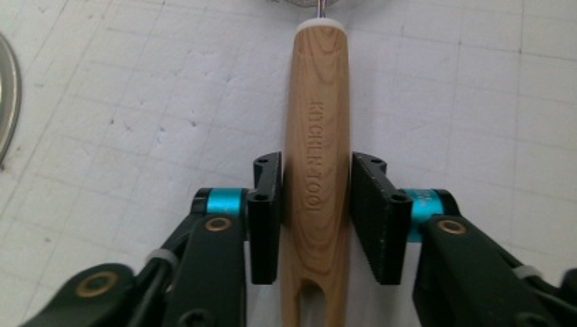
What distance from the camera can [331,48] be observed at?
0.101 meters

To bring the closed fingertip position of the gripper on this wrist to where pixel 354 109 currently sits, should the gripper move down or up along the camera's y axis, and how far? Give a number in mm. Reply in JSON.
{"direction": "up", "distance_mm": 30}

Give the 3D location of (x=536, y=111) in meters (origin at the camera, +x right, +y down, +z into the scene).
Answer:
(0.098, -0.021, 0.116)

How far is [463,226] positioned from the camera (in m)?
0.067

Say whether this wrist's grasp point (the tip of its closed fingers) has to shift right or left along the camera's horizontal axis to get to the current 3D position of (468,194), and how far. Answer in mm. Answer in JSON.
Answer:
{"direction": "right", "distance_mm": 58}

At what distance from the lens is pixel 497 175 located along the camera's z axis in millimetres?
110

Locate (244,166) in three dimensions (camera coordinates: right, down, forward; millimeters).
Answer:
(-18, 1, 122)

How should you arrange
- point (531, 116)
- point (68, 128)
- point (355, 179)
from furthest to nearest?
point (68, 128) > point (531, 116) > point (355, 179)

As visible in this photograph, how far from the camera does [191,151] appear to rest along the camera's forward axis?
126 mm

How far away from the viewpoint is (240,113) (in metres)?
0.129

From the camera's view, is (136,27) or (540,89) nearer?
(540,89)

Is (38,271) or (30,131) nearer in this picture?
(38,271)

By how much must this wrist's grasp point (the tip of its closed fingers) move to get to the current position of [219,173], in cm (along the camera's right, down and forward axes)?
(-3.8, -0.3, 0.9)

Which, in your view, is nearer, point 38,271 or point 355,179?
point 355,179

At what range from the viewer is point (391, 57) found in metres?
0.129

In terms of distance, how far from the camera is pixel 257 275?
0.257ft

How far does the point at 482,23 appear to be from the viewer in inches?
5.10

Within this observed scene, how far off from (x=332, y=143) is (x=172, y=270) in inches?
2.22

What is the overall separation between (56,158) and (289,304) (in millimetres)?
123

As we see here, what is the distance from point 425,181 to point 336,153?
0.144 ft

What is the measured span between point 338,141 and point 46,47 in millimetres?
163

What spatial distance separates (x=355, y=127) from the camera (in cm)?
12.2

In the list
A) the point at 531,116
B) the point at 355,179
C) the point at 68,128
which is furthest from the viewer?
the point at 68,128

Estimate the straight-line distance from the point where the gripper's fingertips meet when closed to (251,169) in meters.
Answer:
0.027

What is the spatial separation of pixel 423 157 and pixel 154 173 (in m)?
0.111

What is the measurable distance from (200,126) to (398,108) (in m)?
0.084

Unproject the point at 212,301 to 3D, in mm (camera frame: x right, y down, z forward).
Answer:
(-12, 22, 47)
